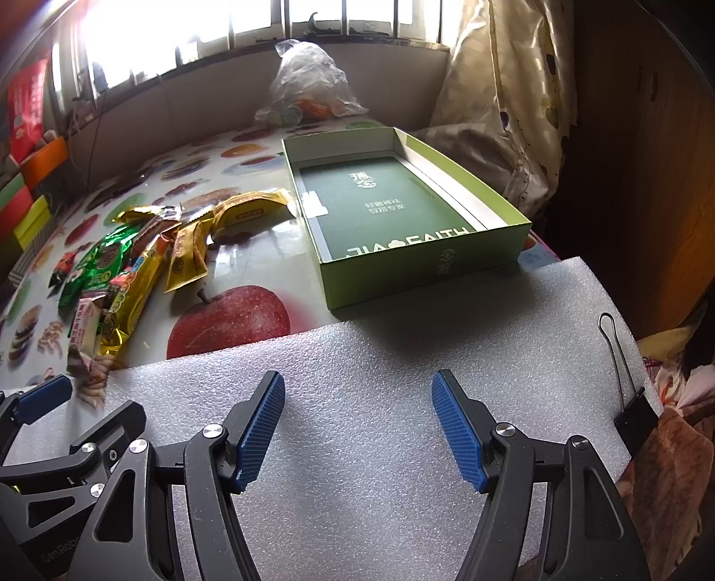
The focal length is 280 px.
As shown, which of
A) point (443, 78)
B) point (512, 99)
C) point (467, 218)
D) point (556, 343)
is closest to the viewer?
point (556, 343)

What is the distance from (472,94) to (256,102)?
0.561 meters

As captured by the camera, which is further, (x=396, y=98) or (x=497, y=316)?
(x=396, y=98)

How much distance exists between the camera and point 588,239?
583 mm

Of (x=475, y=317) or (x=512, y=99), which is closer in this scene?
(x=475, y=317)

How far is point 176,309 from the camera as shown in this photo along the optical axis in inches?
6.36

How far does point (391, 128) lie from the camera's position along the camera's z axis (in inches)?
11.93

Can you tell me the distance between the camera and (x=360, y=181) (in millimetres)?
262

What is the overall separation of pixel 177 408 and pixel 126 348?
76mm

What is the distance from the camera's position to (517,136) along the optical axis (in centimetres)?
44.3

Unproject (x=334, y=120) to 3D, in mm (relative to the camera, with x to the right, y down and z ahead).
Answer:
(-46, -378, 475)

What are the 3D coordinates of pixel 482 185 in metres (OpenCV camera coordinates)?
(0.103, -0.097, 0.193)

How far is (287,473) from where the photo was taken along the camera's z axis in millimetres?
97

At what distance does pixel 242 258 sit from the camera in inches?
7.57

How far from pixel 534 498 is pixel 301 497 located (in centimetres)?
10.3

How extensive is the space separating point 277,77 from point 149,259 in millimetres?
484

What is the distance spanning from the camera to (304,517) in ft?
0.275

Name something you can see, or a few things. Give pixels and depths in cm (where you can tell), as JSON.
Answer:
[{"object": "open green box", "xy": [402, 219], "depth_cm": 21.4}, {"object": "black binder clip", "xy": [635, 420]}, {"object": "curtain", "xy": [505, 90], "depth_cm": 40.5}]
